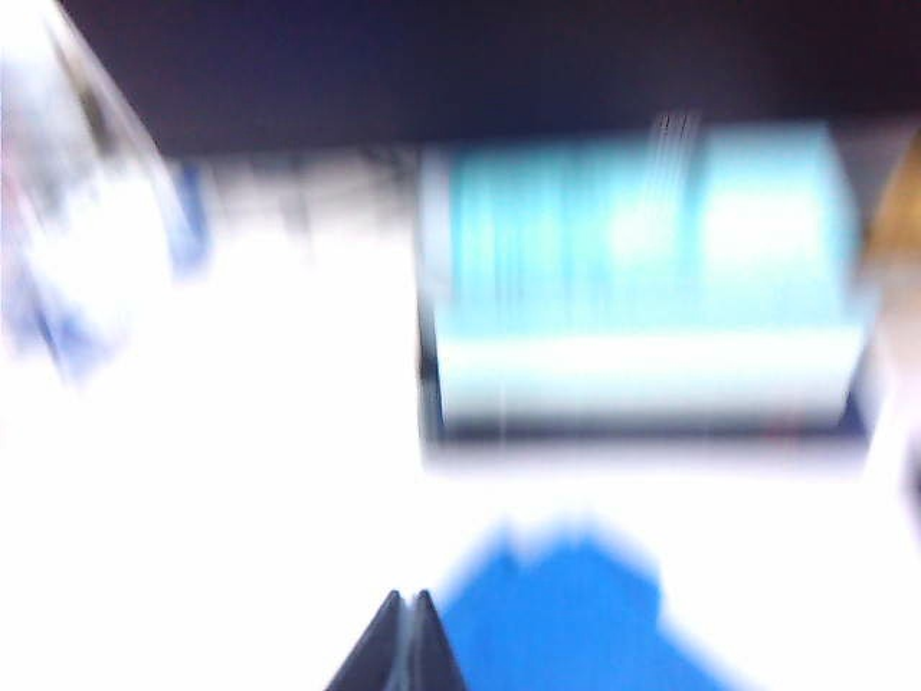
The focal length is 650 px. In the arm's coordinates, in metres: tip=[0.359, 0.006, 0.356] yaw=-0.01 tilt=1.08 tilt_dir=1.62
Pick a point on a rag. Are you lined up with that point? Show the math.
Rag: pixel (576, 621)
Where the gripper would land if lowered straight down: below the picture
Gap right in the picture ≈ 0.036 m
Gap up in the picture ≈ 0.038 m
Picture right, in the arm's axes = (cos(yaw), sin(yaw)) = (cos(-0.01), sin(-0.01)) = (1.000, -0.010)
Picture up, in the arm's axes = (-sin(yaw), cos(yaw)) = (0.010, 1.000)
Move = gap right × picture right + gap up × picture up = 0.036 × (1.000, -0.010) + 0.038 × (0.010, 1.000) = (0.036, 0.038) m
New position = tip + move = (0.359, 0.006) + (0.036, 0.038) = (0.395, 0.044) m
Length of the move = √(0.036² + 0.038²) = 0.052 m
Lined up (within 0.02 m)? 0.052 ≥ 0.02, so no
